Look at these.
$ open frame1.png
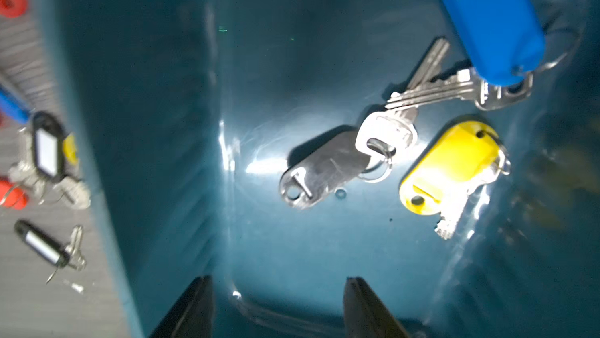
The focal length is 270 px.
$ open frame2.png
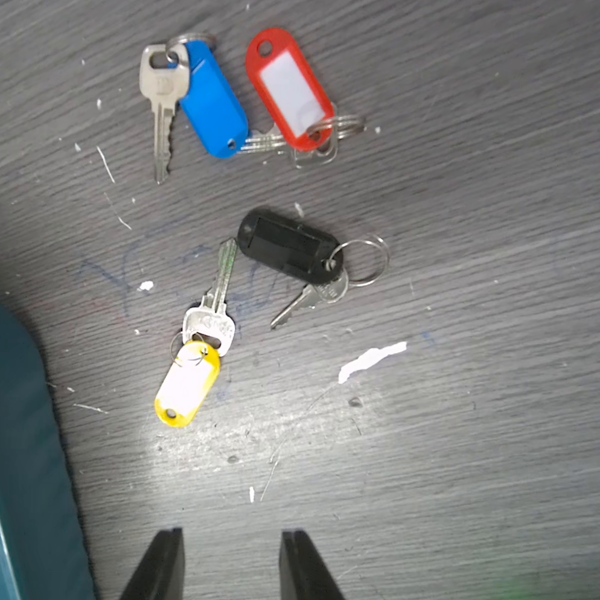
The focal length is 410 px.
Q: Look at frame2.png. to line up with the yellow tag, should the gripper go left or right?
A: left
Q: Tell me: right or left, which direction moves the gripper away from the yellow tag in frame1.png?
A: left
